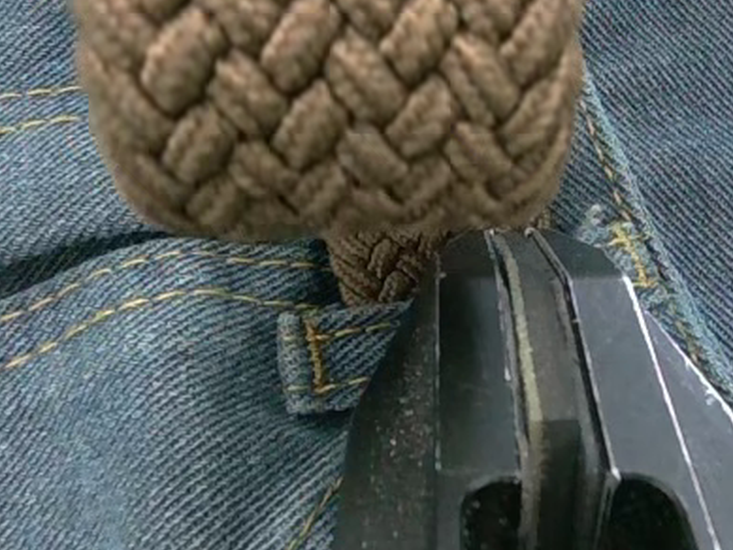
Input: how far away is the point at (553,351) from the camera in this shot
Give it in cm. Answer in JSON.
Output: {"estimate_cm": 6.4}
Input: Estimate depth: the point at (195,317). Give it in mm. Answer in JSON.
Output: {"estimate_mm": 100}
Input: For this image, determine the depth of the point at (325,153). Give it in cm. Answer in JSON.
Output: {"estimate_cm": 6.2}
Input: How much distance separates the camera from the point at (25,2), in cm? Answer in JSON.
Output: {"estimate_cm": 12.2}
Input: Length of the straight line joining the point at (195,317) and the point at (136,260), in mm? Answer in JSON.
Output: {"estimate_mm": 13}
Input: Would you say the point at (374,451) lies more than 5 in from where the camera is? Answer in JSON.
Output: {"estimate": false}
